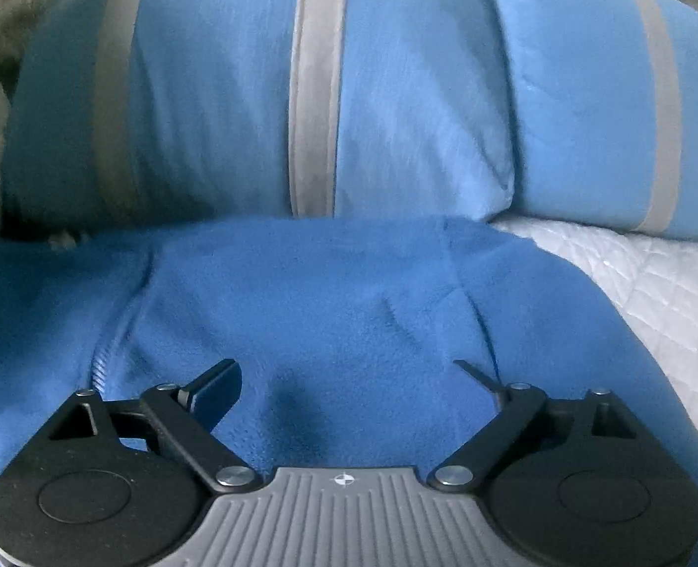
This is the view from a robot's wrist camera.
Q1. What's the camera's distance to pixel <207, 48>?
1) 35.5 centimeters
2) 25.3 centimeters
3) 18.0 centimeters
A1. 2)

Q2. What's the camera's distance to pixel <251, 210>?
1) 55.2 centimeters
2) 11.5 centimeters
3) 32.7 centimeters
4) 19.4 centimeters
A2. 3)

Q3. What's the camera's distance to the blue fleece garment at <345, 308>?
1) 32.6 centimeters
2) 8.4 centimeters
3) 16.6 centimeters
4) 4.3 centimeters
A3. 3)

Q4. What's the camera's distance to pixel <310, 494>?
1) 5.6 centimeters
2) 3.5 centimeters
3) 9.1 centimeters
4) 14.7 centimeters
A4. 1)

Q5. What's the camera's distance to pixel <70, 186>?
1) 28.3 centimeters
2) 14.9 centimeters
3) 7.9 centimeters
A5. 1)

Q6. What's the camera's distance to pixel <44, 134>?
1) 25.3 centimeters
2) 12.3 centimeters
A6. 1)

